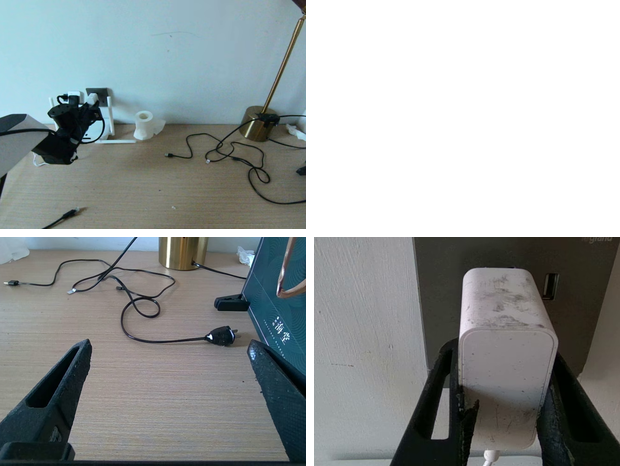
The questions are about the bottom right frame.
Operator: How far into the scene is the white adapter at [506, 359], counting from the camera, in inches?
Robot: 3.7in
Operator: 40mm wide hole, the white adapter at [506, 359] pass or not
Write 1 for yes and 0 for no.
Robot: 1
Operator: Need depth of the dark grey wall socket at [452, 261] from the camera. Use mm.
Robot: 129mm
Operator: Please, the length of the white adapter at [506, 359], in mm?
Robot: 72mm
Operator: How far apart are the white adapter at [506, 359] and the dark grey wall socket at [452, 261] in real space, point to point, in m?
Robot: 0.058m
